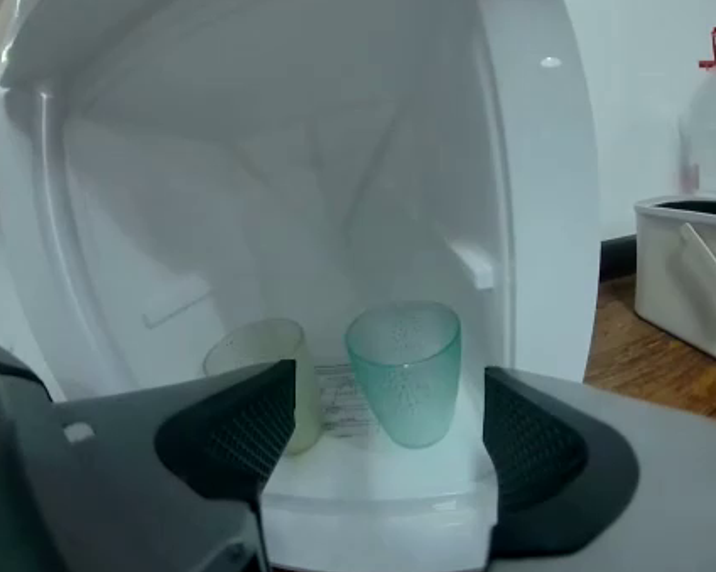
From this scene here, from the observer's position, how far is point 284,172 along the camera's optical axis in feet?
0.780

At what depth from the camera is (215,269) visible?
0.784 ft

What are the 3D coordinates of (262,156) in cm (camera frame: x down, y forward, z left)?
(-12.9, 23.4, 10.1)

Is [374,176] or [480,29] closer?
[480,29]

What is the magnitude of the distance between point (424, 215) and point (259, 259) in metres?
0.184

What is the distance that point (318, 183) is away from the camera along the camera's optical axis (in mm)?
237

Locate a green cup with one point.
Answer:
(406, 372)

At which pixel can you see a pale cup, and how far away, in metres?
(265,353), 0.205 metres

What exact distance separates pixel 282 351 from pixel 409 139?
21.3 centimetres

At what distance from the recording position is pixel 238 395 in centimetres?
6.6

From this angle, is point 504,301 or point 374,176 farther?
point 374,176

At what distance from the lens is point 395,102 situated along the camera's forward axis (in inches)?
7.61

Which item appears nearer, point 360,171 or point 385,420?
point 385,420

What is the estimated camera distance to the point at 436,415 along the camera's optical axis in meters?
0.167

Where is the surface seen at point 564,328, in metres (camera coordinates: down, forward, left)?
(0.022, 0.091, -0.089)

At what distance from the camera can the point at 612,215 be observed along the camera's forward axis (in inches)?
14.40

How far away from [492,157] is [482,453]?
20.1cm

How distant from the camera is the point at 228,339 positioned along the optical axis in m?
0.207

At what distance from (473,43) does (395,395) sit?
18.5cm

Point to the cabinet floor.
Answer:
(363, 495)
